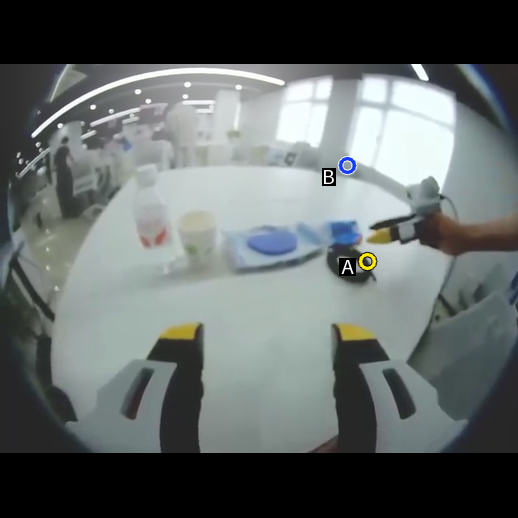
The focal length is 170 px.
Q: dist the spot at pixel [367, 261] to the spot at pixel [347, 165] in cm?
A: 160.1 cm.
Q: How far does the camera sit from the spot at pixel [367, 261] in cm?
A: 33.5 cm.
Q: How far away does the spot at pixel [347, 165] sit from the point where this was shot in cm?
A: 146.6 cm.
